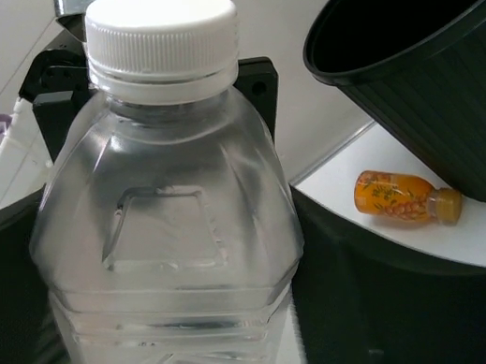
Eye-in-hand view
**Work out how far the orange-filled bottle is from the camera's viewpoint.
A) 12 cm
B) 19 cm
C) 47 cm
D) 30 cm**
C

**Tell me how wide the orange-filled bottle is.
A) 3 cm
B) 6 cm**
B

